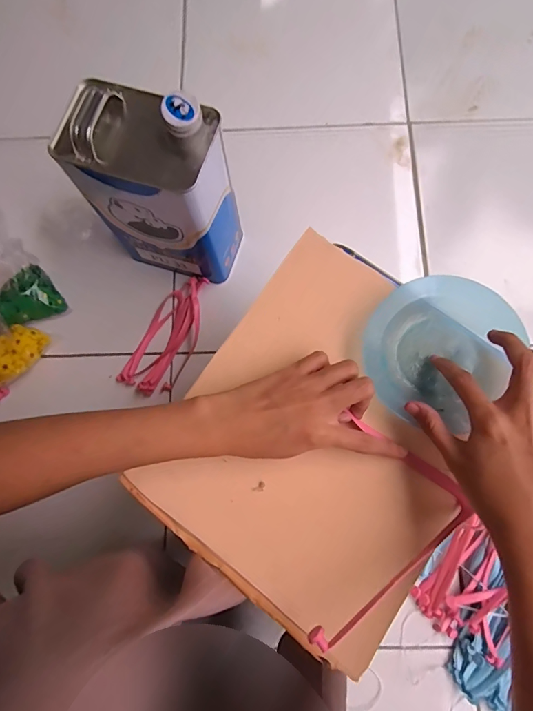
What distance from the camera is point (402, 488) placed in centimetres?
32.3

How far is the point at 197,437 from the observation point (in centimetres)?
29.6

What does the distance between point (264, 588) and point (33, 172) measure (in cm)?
76.8

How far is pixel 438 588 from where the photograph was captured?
0.51m

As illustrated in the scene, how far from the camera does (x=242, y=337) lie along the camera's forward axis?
0.36m

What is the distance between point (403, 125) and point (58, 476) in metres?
0.72

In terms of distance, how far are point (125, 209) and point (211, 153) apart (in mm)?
128

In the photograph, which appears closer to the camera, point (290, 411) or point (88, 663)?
point (88, 663)

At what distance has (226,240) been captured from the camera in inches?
22.22

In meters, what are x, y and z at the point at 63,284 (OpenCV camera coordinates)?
(-0.322, -0.112, 0.630)

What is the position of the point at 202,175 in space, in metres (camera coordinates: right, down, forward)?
(-0.067, -0.187, 0.414)

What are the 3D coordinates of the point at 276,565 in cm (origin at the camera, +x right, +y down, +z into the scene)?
(0.8, 16.7, 31.5)

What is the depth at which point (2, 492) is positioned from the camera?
0.26m

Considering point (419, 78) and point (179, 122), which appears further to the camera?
point (419, 78)

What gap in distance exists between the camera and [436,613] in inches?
19.62

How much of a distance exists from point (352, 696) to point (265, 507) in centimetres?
37.2

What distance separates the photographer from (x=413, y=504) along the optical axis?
0.32 meters

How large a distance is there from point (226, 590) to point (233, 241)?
1.491 ft

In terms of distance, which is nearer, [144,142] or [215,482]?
[215,482]

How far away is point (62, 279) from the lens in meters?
0.63

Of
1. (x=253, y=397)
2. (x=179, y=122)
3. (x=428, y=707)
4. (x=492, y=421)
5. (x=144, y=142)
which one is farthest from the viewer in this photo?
(x=428, y=707)

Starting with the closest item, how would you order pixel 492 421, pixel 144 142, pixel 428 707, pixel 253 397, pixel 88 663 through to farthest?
1. pixel 88 663
2. pixel 492 421
3. pixel 253 397
4. pixel 144 142
5. pixel 428 707

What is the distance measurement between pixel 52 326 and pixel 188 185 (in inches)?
13.96
